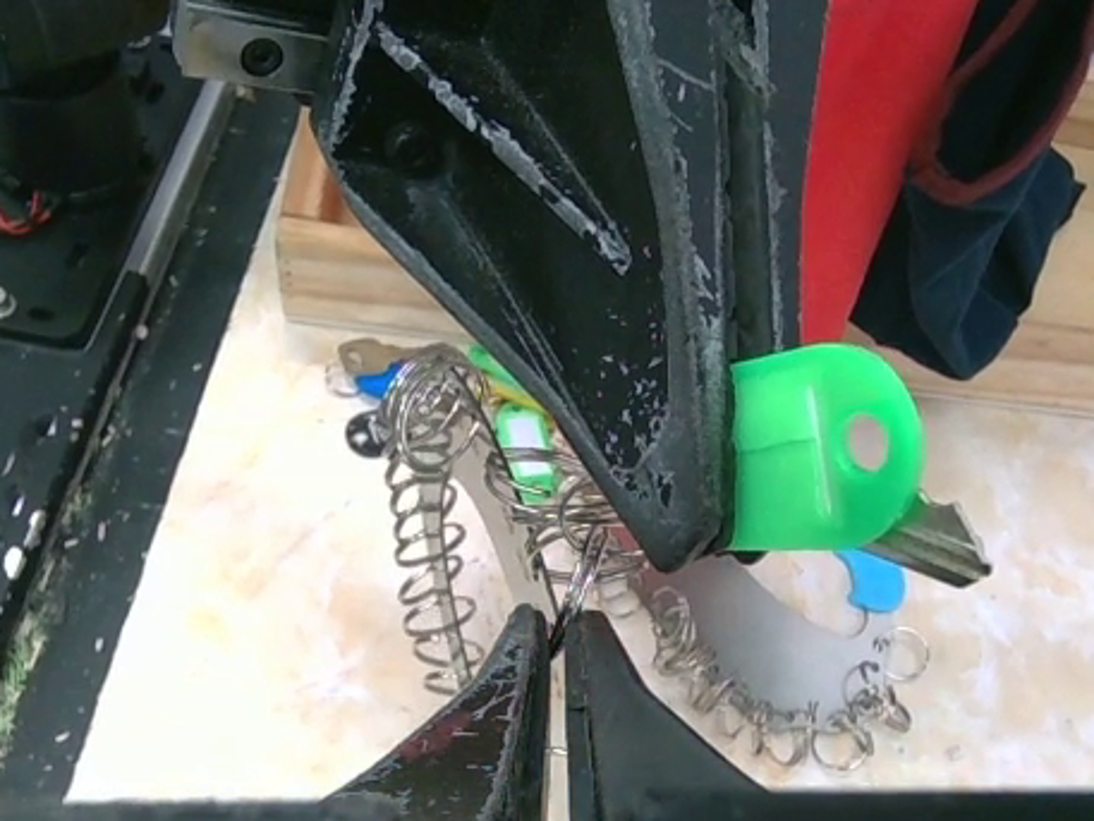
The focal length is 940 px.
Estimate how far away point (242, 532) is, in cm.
37.7
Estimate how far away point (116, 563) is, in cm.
37.1
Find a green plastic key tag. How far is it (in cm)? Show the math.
Pixel: (827, 422)
Endpoints: (827, 345), (827, 549)
Apparent span = 549 - 345 = 204 px
True span ≈ 2.1 cm
Distance = focal length × true span / apparent span = 940 × 2.1 / 204 = 9.7 cm
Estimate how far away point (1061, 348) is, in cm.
46.0
